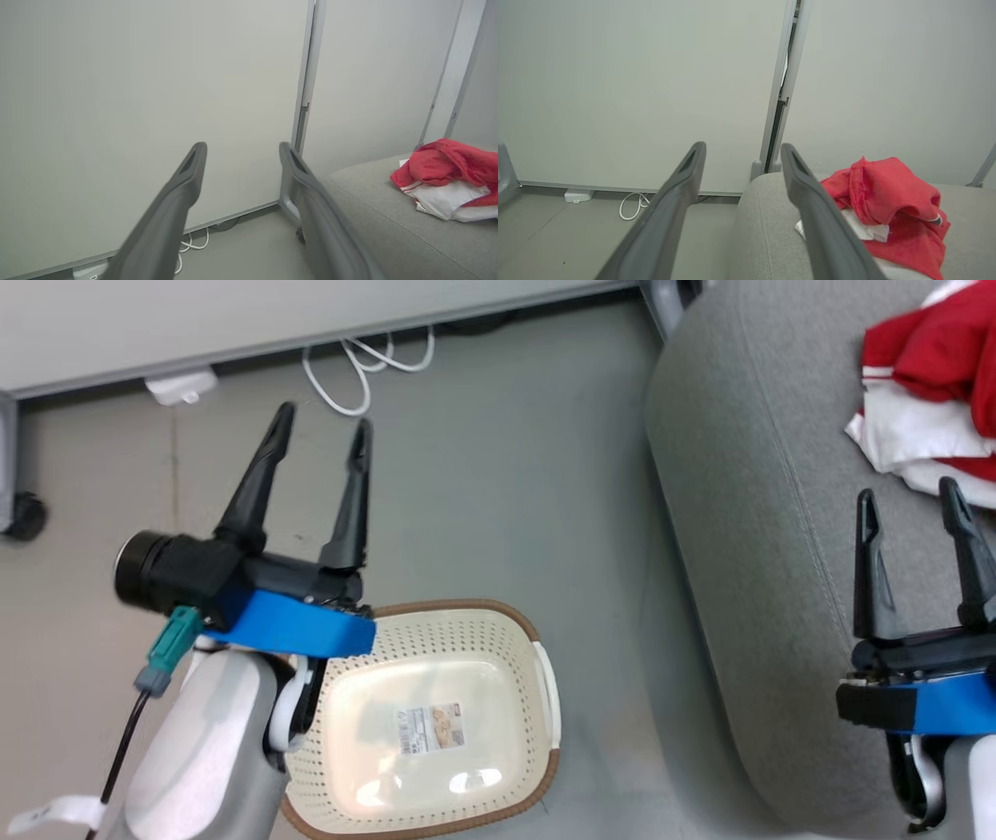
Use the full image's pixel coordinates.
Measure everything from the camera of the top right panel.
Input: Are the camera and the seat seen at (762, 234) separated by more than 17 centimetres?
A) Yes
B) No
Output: A
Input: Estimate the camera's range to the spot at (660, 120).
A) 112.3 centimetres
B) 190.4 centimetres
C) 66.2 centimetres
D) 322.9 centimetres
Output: C
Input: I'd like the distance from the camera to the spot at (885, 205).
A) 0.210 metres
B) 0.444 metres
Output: A
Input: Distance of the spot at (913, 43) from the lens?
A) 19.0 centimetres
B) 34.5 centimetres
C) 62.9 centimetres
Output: C
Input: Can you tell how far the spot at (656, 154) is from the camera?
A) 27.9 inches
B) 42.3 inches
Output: A
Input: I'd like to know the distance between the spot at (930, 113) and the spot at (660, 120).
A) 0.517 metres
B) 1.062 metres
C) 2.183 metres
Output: B
